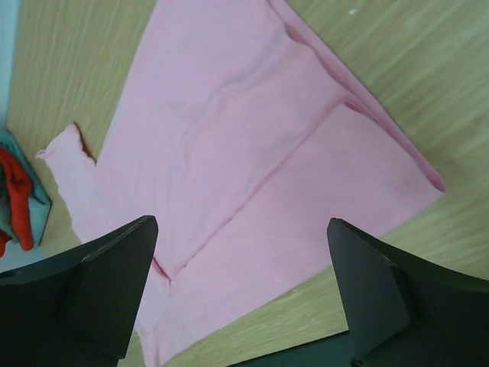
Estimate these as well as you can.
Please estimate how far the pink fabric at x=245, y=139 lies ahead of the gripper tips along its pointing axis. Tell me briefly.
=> 16.3 cm ahead.
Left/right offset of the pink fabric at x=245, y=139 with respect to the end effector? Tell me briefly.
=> Best guess: 0.2 cm right.
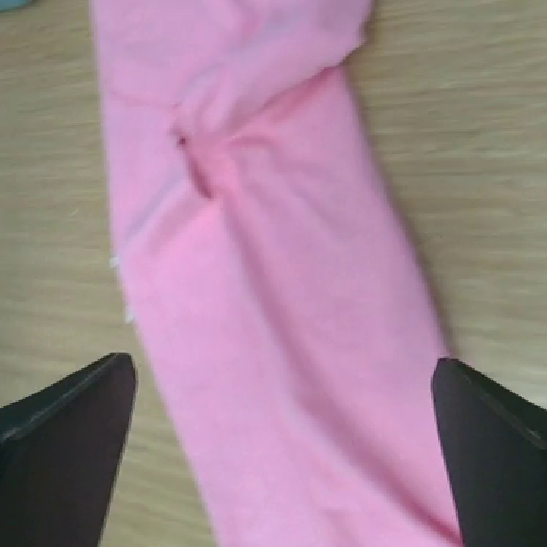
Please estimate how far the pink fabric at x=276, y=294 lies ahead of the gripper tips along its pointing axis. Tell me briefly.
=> 16.9 cm ahead.
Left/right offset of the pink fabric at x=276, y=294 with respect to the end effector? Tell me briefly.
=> Best guess: 0.7 cm left.
